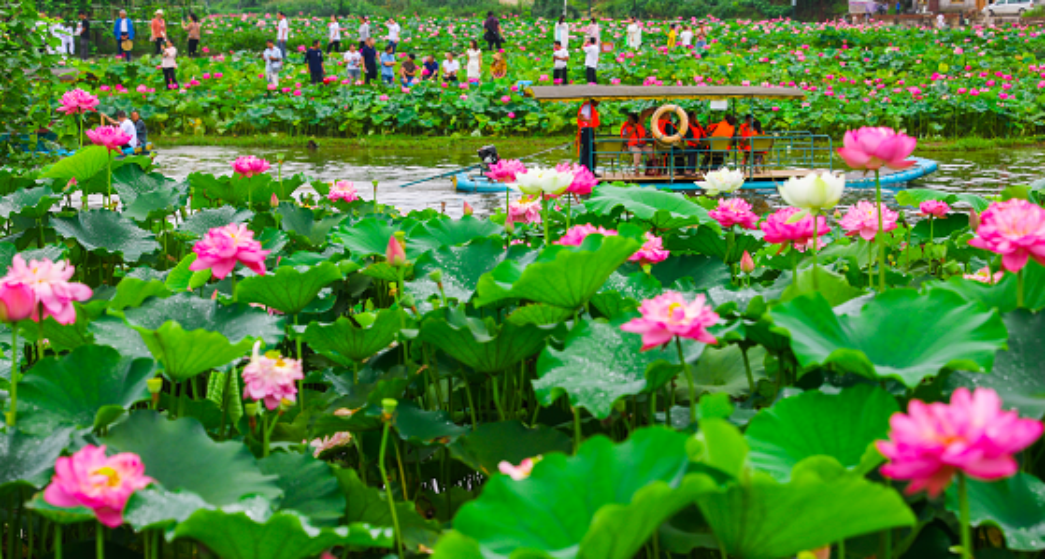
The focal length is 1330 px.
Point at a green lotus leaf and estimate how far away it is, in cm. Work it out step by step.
Location: (894, 335)
Edges: (776, 326), (1006, 337)
Span in pixels = sqrt((1006 - 776)**2 + (337 - 326)**2) = 230 px
True span ~ 50.9 cm
Distance = focal length * true span / span in pixels = 1330 * 50.9 / 230 = 294.3 cm
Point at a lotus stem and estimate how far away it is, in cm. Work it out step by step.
Location: (881, 232)
Edges: (877, 169), (883, 292)
Span in pixels = sqrt((883 - 877)**2 + (292 - 169)**2) = 123 px
True span ~ 29.3 cm
Distance = focal length * true span / span in pixels = 1330 * 29.3 / 123 = 316.8 cm
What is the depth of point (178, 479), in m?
2.861
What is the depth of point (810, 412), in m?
2.830
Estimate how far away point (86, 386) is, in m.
2.995
